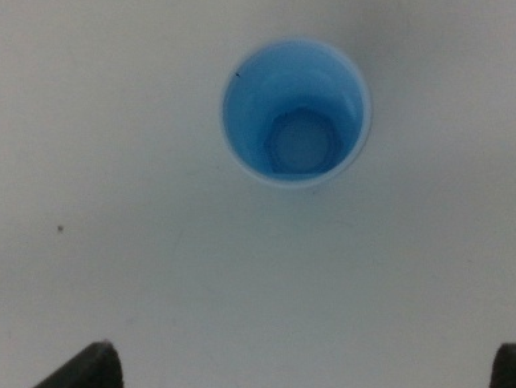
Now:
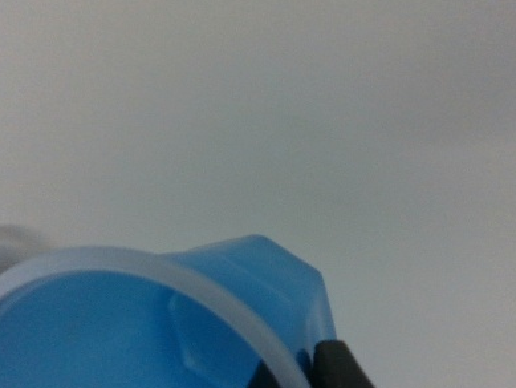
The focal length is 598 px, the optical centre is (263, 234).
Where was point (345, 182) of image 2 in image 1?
out of view
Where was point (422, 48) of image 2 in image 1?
out of view
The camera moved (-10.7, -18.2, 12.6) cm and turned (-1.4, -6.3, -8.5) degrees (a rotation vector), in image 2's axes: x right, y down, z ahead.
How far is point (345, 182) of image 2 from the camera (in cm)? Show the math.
In image 1: out of view, so can't triangulate
Estimated depth ≈ 26.8 cm
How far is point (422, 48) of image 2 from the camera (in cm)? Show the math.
In image 1: out of view, so can't triangulate
Estimated depth ≈ 26.5 cm
